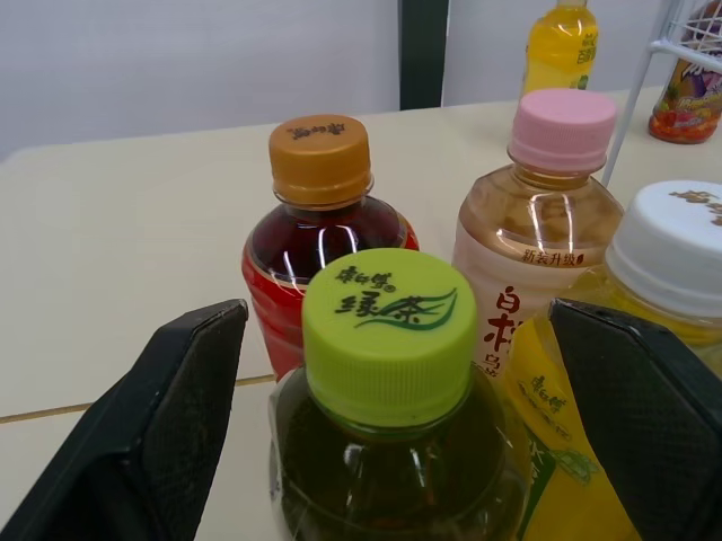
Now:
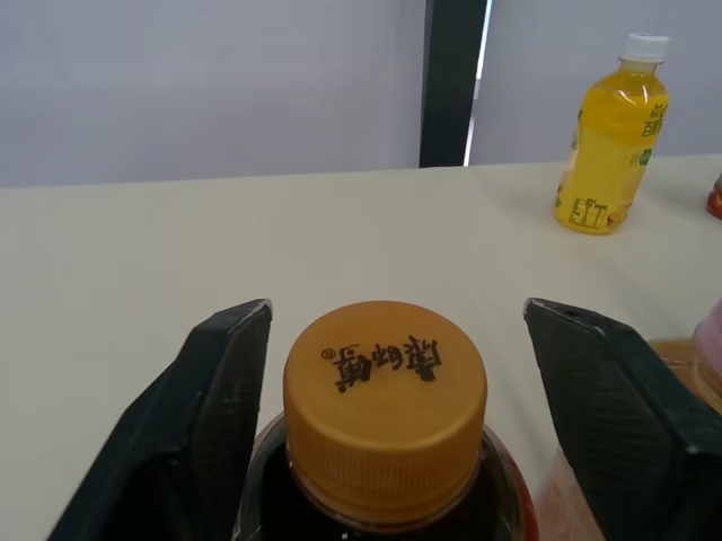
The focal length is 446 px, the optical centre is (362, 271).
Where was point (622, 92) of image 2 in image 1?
[560, 26]
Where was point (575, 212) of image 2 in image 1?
hidden
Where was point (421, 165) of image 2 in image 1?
[401, 108]
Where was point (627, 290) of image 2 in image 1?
hidden
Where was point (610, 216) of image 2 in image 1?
hidden
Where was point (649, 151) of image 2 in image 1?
[585, 77]
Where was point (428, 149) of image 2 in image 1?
[407, 94]
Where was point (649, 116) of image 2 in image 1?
[581, 45]
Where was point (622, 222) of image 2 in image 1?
hidden
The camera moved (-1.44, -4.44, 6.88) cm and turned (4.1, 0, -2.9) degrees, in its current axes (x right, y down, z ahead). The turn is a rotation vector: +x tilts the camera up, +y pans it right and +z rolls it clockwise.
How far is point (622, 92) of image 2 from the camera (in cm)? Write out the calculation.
Same point in image 1: (560, 26)
Lens distortion: small
Without the rotation = (560, 26) rotated by (-4.1, 0, 2.9) degrees = (564, 76)
Disparity in x = 564 − 622 = -58 px
Pixels from centre = 564 − 362 = 202 px
Depth = (focal length × move right − pixels from centre × move ahead) ÷ disparity = (446 × (-1.44) − 202 × 6.88) ÷ (-58) = (-642.24 − 1389.76) ÷ (-58) = -2032 ÷ (-58) = 35.0 cm
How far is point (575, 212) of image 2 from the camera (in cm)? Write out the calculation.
Same point in image 1: hidden, so can't triangulate
Depth ≈ 39.4 cm
